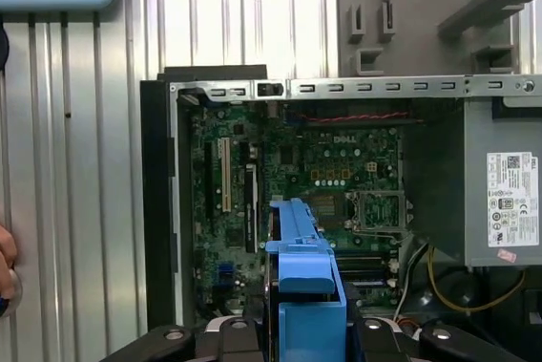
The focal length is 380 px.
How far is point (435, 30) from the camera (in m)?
0.456
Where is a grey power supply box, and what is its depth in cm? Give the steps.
Pixel: (510, 179)
Edges: (481, 98), (485, 265)
Size in the image = sqrt((485 - 481)^2 + (265 - 98)^2) = 167 px
Actual size ≈ 13.8 cm
Distance = focal length * actual size / size in the image = 380 * 13.8 / 167 = 31.4 cm
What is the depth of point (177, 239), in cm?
29.8
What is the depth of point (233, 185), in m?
0.445
